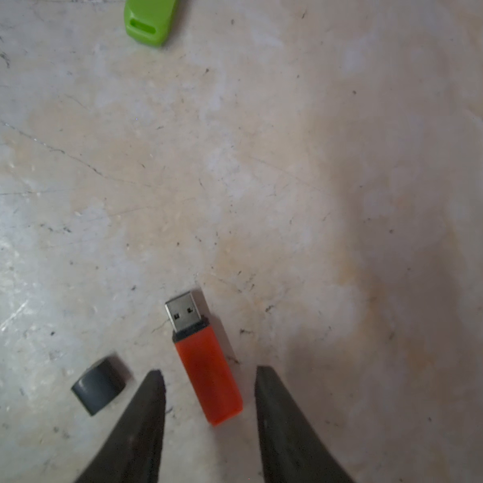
The forward offset of the uncapped orange usb drive at (209, 387) from the gripper's fingertips along the tool axis is 14 mm.
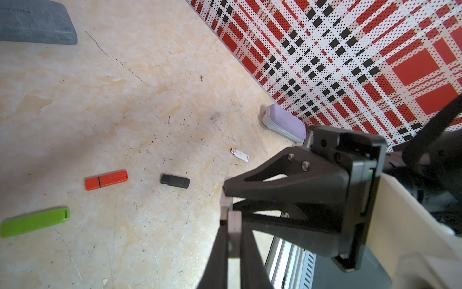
The forward offset of the small white stick at (239, 155) from the gripper's fingertips along the tool axis is 308 mm.
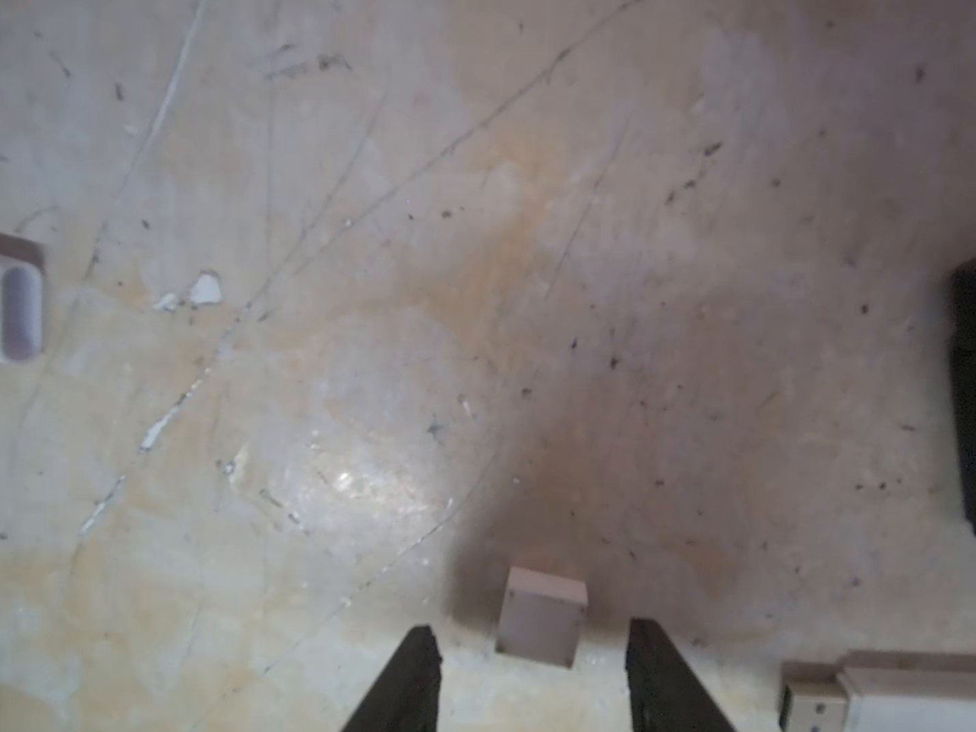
The forward offset of the small pale cover at (540, 617) from the gripper's fingertips along the tool axis is 8 mm.
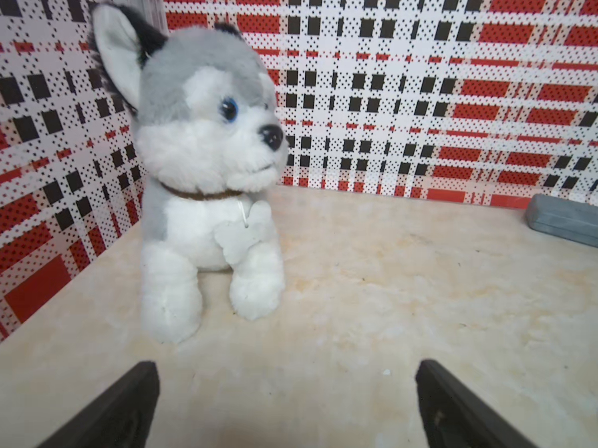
The forward offset of the plush husky at (204, 172) from the gripper's fingertips along the tool axis is 115 mm.
